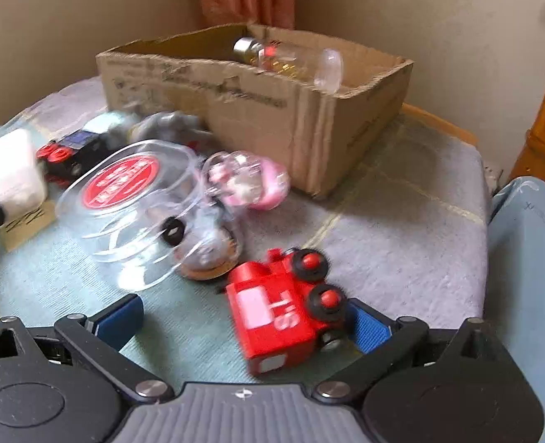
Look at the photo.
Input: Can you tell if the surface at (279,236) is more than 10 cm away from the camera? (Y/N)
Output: Y.
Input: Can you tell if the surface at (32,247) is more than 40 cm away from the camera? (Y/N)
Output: N.
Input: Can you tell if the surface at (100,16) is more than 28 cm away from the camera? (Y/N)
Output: Y.
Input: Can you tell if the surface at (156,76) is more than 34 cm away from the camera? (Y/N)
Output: N.
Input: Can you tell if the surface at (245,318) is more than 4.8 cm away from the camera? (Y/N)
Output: Y.
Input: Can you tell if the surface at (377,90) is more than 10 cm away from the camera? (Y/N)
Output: Y.
